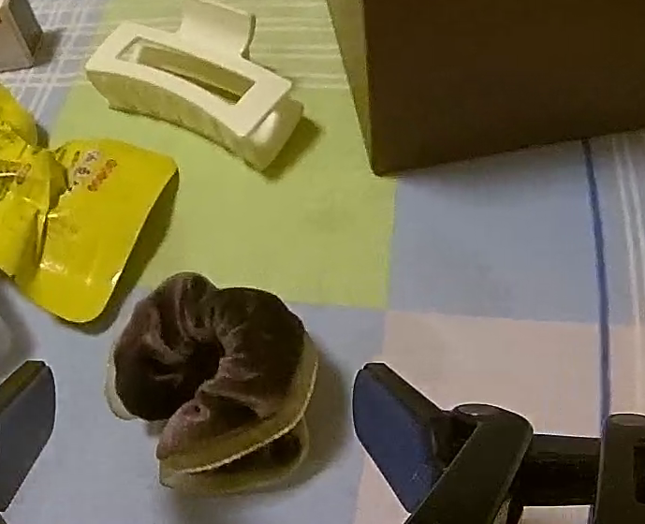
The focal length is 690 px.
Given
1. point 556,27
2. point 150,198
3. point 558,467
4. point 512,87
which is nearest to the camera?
point 558,467

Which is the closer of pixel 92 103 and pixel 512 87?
pixel 512 87

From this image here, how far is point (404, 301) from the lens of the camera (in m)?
0.229

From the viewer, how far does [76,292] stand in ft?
0.737

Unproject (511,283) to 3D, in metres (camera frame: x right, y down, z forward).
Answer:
(0.063, 0.008, 0.228)

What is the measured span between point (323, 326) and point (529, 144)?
10.2 centimetres

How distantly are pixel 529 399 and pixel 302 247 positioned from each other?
0.092 meters

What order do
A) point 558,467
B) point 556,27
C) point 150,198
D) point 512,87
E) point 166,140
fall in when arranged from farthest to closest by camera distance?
1. point 166,140
2. point 150,198
3. point 512,87
4. point 556,27
5. point 558,467

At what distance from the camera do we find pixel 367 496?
0.647 ft

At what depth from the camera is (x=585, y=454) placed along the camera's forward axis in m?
0.091

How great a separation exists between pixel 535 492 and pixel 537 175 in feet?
0.578

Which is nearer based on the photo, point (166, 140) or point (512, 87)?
point (512, 87)

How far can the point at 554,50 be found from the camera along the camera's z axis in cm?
20.9

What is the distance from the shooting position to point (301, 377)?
18.1 cm

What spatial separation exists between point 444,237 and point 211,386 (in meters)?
0.101

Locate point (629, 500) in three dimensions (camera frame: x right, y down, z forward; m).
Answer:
(0.037, 0.028, 0.073)

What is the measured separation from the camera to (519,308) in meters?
0.224

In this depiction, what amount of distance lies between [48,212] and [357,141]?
0.384 feet

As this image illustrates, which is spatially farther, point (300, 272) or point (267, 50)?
point (267, 50)

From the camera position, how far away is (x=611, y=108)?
0.239m

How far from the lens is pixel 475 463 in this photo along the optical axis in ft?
0.280

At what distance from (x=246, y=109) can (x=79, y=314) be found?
0.092 meters

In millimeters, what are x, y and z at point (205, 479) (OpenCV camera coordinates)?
(-32, 62, 192)
